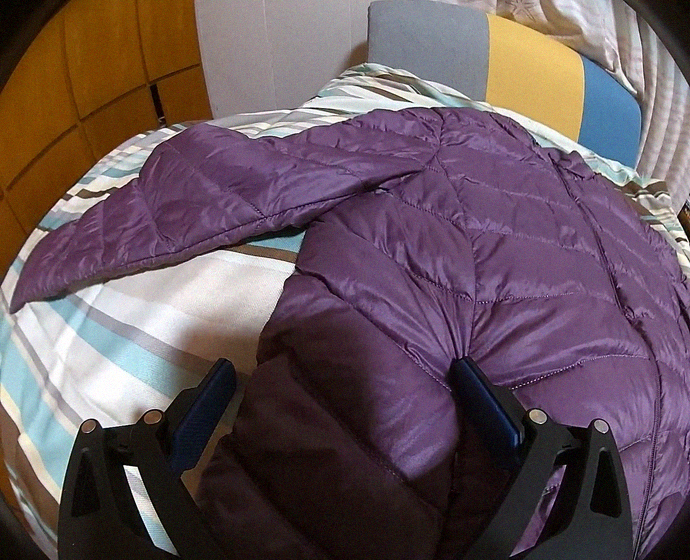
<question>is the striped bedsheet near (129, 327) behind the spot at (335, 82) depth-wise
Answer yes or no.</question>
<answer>no</answer>
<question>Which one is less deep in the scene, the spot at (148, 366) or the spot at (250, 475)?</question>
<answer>the spot at (250, 475)</answer>
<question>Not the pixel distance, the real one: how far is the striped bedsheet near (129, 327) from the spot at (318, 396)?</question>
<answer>0.132 metres</answer>
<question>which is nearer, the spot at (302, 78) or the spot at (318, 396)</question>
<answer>the spot at (318, 396)</answer>
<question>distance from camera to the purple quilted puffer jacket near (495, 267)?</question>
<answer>0.129 metres</answer>
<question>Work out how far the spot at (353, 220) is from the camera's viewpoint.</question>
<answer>0.155 metres</answer>
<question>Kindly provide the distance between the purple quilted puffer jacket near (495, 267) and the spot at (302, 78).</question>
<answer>1.311 metres</answer>
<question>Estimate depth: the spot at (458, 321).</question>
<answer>0.111 metres</answer>
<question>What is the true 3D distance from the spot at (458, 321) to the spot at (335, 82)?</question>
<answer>0.697 metres</answer>
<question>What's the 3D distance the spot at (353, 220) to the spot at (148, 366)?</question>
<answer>0.146 metres</answer>
